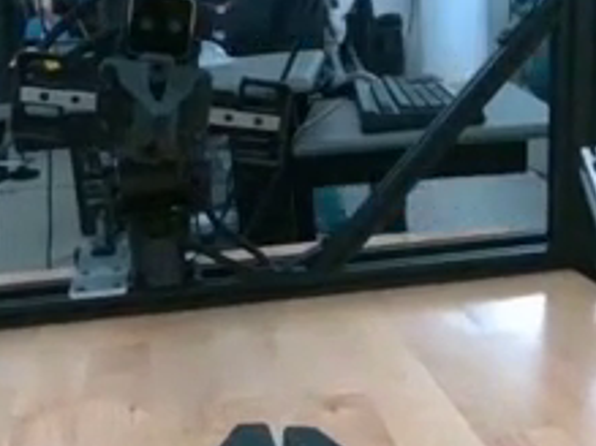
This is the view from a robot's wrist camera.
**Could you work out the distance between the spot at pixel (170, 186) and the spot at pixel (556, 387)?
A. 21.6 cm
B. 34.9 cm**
B

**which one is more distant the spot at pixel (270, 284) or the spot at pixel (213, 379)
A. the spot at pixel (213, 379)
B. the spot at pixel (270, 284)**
B

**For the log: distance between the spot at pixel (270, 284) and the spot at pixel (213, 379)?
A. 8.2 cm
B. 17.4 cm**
B

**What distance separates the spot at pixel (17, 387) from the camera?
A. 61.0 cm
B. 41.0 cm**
A

